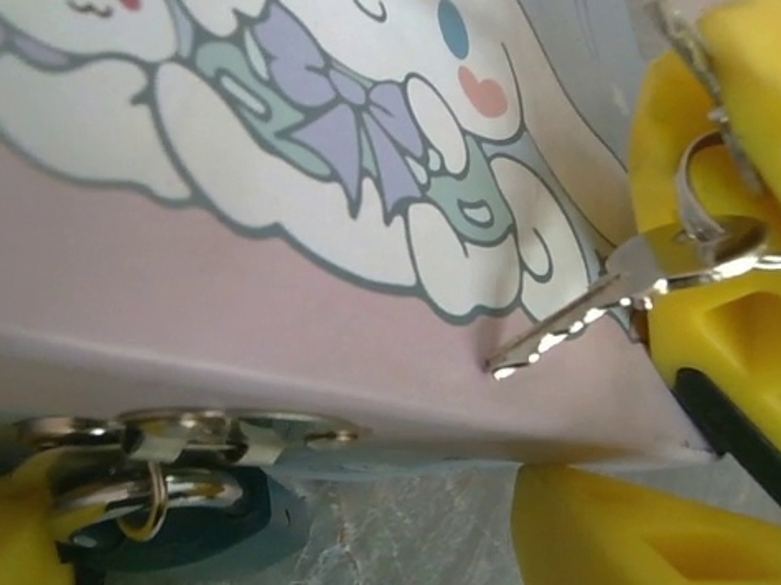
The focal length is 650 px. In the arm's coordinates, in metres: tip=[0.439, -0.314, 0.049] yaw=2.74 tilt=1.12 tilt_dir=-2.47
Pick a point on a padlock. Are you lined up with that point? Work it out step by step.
Padlock: pixel (198, 528)
Where the gripper would land, going straight down: (311, 490)
Offset right in the picture ≈ -0.020 m
Offset up in the picture ≈ -0.006 m
Picture right, in the arm's axes = (cos(yaw), sin(yaw)) = (cos(2.74), sin(2.74)) = (-0.920, 0.391)
Picture up, in the arm's axes = (-sin(yaw), cos(yaw)) = (-0.391, -0.920)
Move = offset right * picture right + offset up * picture up = -0.020 * (-0.920, 0.391) + (-0.006) * (-0.391, -0.920) = (0.021, -0.002) m
Goal = tip + move = (0.439, -0.314) + (0.021, -0.002) = (0.460, -0.316) m
Length of the move = sqrt(0.021^2 + (-0.002)^2) = 0.021 m
Lined up (within 0.02 m)? 0.021 >= 0.02, so no
